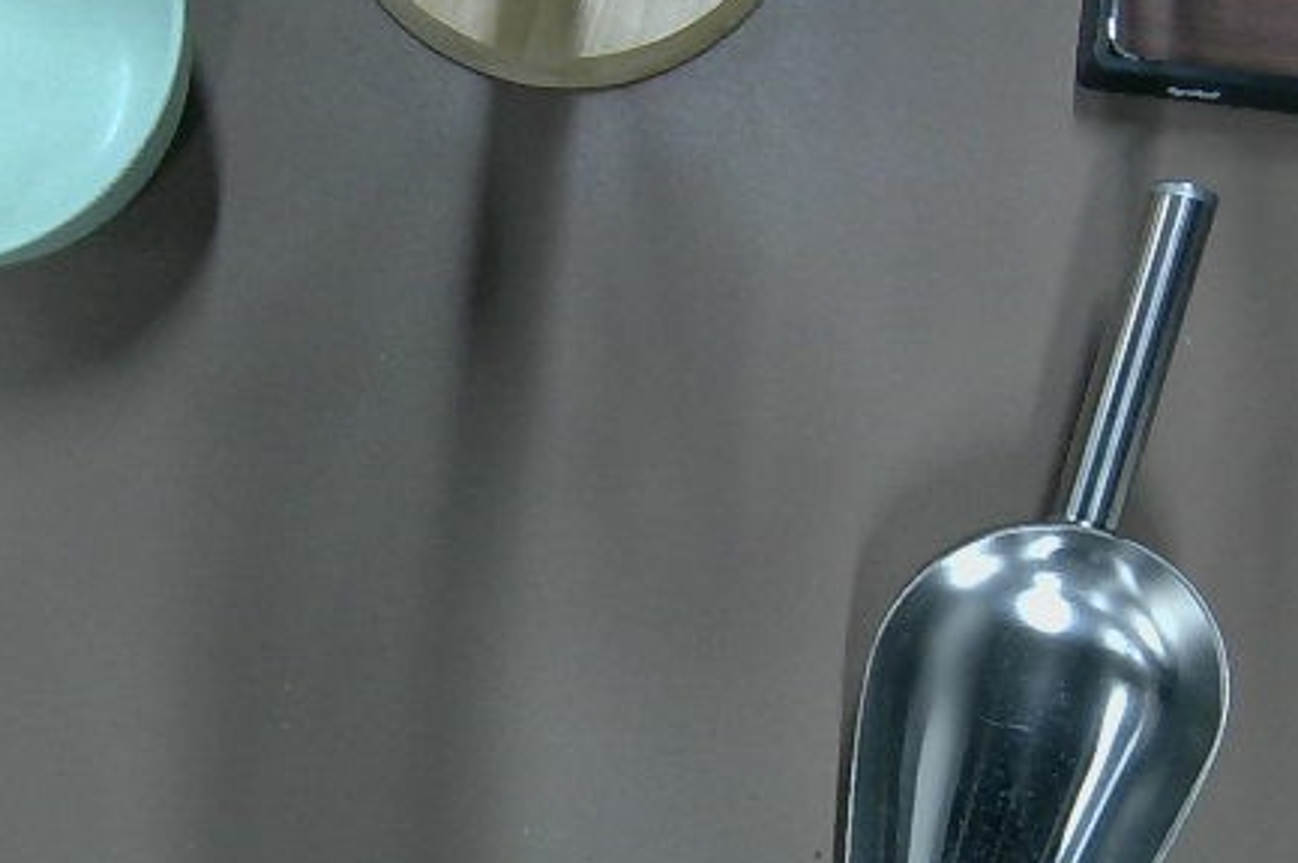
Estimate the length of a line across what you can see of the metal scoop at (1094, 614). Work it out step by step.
Physical size ≈ 8.0 cm
Endpoints: (962, 548), (1228, 681)
Size in pixels = √((1228 - 962)² + (681 - 548)²) = 297 px
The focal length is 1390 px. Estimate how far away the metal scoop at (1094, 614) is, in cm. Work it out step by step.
Depth = focal length · physical size / size in pixels = 1390 · 8.0 / 297 = 37.4 cm
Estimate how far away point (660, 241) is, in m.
0.42
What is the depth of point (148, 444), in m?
0.41
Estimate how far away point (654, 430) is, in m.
0.41
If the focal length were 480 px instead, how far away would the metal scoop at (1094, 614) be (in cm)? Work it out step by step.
Depth = focal length · physical size / size in pixels = 480 · 8.0 / 297 = 12.9 cm
